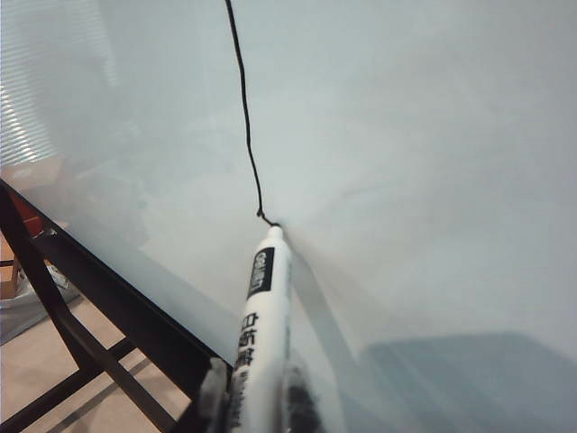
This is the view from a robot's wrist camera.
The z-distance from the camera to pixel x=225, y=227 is two hundred thirty-five millimetres.
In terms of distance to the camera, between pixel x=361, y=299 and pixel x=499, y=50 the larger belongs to pixel x=361, y=299.
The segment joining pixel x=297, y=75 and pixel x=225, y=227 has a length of one hundred fourteen millimetres.
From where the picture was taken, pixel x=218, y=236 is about two hundred forty-six millimetres away.
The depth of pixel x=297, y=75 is one hundred forty-six millimetres.
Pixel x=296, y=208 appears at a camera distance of one hundred eighty millimetres.
